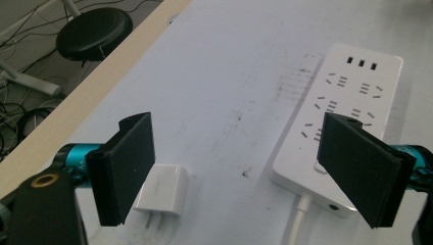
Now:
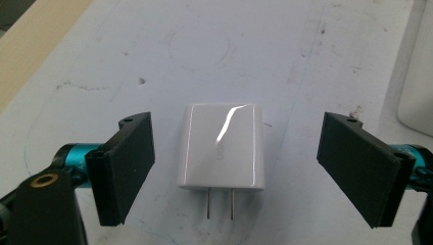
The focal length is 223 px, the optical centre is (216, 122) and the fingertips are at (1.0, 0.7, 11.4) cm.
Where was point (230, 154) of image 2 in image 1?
[160, 193]
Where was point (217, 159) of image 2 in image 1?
[153, 195]
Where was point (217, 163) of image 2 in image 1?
[153, 197]
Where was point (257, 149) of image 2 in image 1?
[176, 191]
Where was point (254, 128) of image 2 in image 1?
[176, 179]
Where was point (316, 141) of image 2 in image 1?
[220, 188]
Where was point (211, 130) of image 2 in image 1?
[154, 178]
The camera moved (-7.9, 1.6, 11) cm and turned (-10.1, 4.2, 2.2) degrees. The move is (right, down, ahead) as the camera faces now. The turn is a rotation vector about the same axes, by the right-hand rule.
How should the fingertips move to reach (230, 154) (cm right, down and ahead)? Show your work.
Same point in image 1: (160, 193)
Lens distortion: small
Without the rotation = (160, 193) rotated by (10.1, -4.2, -2.2) degrees = (147, 155)
Disparity in x = 147 - 230 = -83 px
Pixels from centre = 147 - 216 = -69 px
Depth = (focal length · move right - pixels from centre · move ahead) / disparity = (223 · (-7.9) - (-69) · 11) / (-83) = (-1761.7 - (-759)) / (-83) = -1002.7 / (-83) = 12.1 cm
Right of the camera = (x - centre x) · depth / focal length = (230 - 216) · 12.1 / 223 = 0.8 cm
Down from the camera = (y - centre y) · depth / focal length = (154 - 122) · 12.1 / 223 = 1.7 cm
From the fingertips = (right, down, depth) - fingertips = (0.8, 1.7, 12.1) - (1.0, 0.7, 11.4) = (-0.2, 1.0, 0.7) cm
Is that point where the fingertips would close? maybe
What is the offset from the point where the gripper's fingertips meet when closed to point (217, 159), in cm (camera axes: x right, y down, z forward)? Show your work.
Same point in image 1: (153, 195)
Lens distortion: small
Without the rotation = (153, 195) rotated by (10.1, -4.2, -2.2) degrees = (140, 157)
Disparity in x = 140 - 217 = -77 px
Pixels from centre = 140 - 216 = -76 px
Depth = (focal length · move right - pixels from centre · move ahead) / disparity = (223 · (-7.9) - (-76) · 11) / (-77) = (-1761.7 - (-836)) / (-77) = -925.7 / (-77) = 12.0 cm
Right of the camera = (x - centre x) · depth / focal length = (217 - 216) · 12.0 / 223 = 0.1 cm
Down from the camera = (y - centre y) · depth / focal length = (159 - 122) · 12.0 / 223 = 2.0 cm
From the fingertips = (right, down, depth) - fingertips = (0.1, 2.0, 12.0) - (1.0, 0.7, 11.4) = (-0.9, 1.3, 0.6) cm
Is that point where the fingertips would close? maybe
